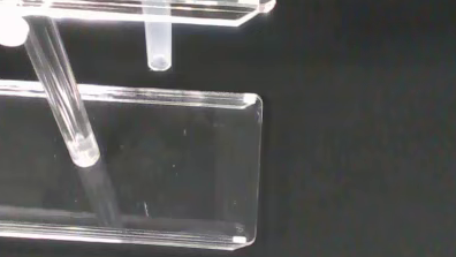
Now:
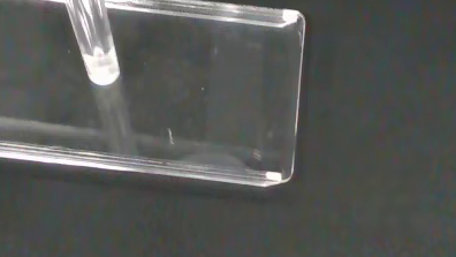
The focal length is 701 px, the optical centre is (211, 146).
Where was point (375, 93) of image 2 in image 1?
[329, 162]
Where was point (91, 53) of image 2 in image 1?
[72, 139]
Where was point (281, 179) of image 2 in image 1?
[246, 242]
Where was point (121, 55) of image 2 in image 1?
[102, 140]
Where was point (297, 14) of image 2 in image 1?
[255, 96]
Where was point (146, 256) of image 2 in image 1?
out of view
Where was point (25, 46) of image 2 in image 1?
[18, 137]
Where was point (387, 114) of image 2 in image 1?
[340, 180]
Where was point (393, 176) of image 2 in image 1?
[347, 235]
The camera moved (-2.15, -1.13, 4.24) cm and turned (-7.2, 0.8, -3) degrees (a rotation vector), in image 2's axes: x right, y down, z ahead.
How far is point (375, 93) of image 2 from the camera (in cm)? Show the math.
Same point in image 1: (329, 162)
Lens distortion: small
Corrected for the turn = (329, 162) rotated by (7.2, -0.8, 3) degrees = (321, 80)
Parallax in x = 321 − 375 = -54 px
Pixels from centre = 321 − 211 = 110 px
Depth = (focal length × move right − pixels from centre × move ahead) / parallax = (701 × (-2.15) − 110 × 4.24) / (-54) = (-1507.15 − 466.4) / (-54) = -1973.55 / (-54) = 36.5 cm
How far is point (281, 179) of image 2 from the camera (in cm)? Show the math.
Same point in image 1: (246, 242)
Lens distortion: small
Corrected for the turn = (246, 242) rotated by (7.2, -0.8, 3) degrees = (233, 155)
Parallax in x = 233 − 281 = -48 px
Pixels from centre = 233 − 211 = 22 px
Depth = (focal length × move right − pixels from centre × move ahead) / parallax = (701 × (-2.15) − 22 × 4.24) / (-48) = (-1507.15 − 93.28) / (-48) = -1600.43 / (-48) = 33.3 cm
